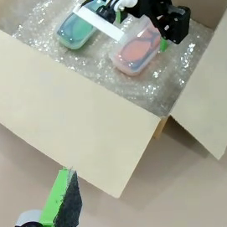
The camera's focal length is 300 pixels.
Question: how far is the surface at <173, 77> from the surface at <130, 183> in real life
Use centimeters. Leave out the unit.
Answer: 19.6

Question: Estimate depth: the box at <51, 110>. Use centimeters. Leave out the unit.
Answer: 43.5

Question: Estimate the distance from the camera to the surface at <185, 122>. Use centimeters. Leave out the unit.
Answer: 39.7

